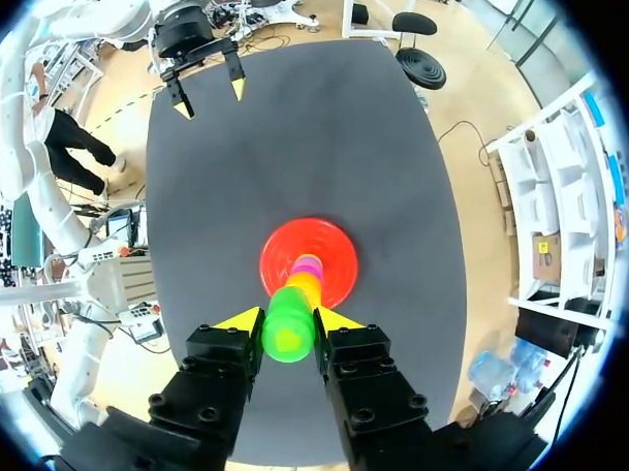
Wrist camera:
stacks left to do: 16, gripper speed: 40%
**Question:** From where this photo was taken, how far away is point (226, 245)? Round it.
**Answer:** 39 cm

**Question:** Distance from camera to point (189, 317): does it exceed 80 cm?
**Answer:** no

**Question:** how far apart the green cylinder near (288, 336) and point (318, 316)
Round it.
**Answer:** 2 cm

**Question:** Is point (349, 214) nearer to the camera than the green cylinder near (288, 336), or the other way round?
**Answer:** the green cylinder near (288, 336)

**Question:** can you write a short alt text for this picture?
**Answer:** a robot gripper with yellow tips holds a green piece over a red disc on a dark grey table.

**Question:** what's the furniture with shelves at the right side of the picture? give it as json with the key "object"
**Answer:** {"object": "white shelving unit"}

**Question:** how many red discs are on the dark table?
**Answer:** just one

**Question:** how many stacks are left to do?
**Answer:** 16 stacks

